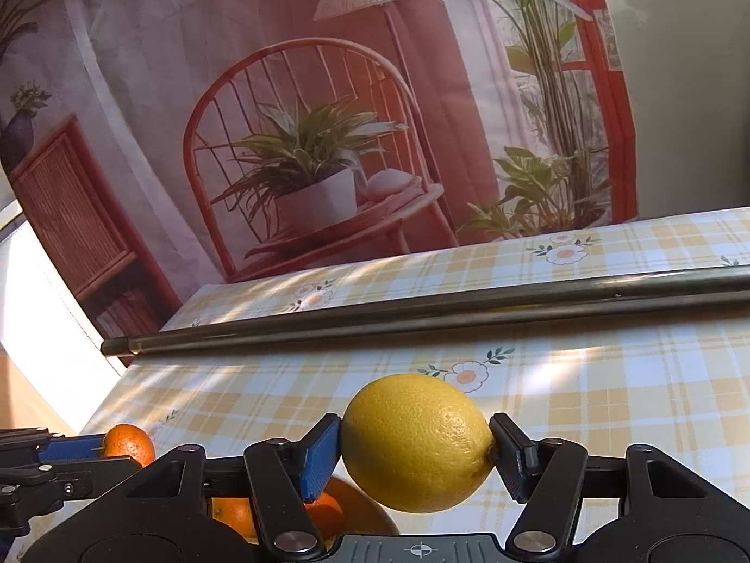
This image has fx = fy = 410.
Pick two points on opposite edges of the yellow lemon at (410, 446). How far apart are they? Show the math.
True span ≈ 4.4 cm
Opposite edges: (365, 492), (464, 394)
Span in pixels = sqrt((464 - 365)^2 + (492 - 394)^2) = 139 px
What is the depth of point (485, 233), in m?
0.80
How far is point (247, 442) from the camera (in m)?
0.29
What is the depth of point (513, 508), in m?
0.19
